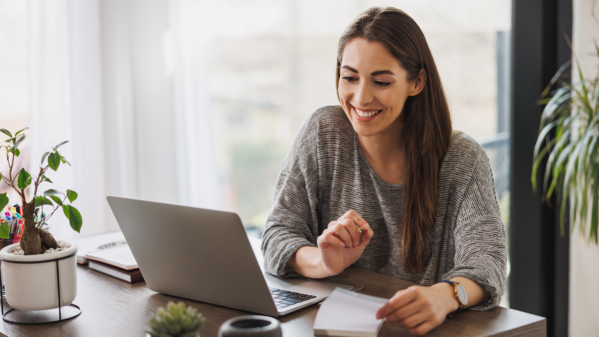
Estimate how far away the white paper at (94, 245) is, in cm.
144.3
